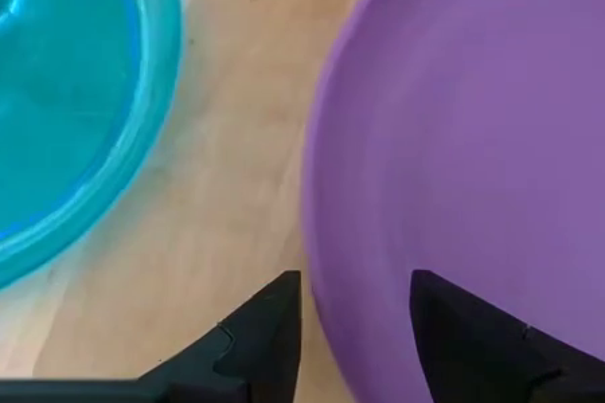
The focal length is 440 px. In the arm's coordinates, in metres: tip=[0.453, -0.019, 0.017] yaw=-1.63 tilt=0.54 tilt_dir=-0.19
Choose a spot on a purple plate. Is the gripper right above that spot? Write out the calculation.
Purple plate: at (525, 148)
Going straight down, the gripper lands at: (349, 297)
Error right in the picture: about 0.053 m
Error up in the picture: about 0.042 m
Picture right, in the arm's axes = (cos(yaw), sin(yaw)) = (cos(-1.63), sin(-1.63)) = (-0.059, -0.998)
Picture up, in the arm's axes = (-sin(yaw), cos(yaw)) = (0.998, -0.059)
Move = error right * picture right + error up * picture up = 0.053 * (-0.059, -0.998) + 0.042 * (0.998, -0.059) = (0.039, -0.055) m
New position = tip + move = (0.453, -0.019) + (0.039, -0.055) = (0.492, -0.074) m
Length of the move = sqrt(0.039^2 + (-0.055)^2) = 0.067 m
Lined up (within 0.02 m)? 0.067 >= 0.02, so no
